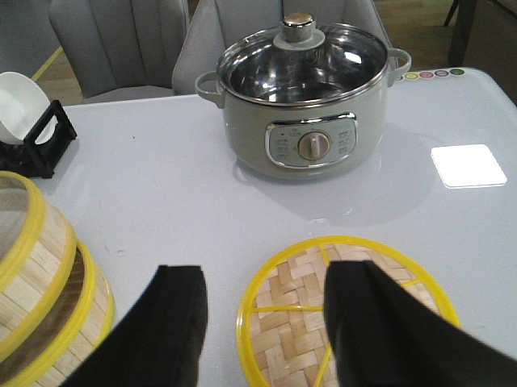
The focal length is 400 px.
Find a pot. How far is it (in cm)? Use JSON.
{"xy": [311, 105], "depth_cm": 48.2}
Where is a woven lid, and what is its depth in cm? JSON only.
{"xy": [297, 334], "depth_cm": 38.5}
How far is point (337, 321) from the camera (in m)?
0.095
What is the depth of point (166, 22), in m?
1.272
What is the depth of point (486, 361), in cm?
6.5
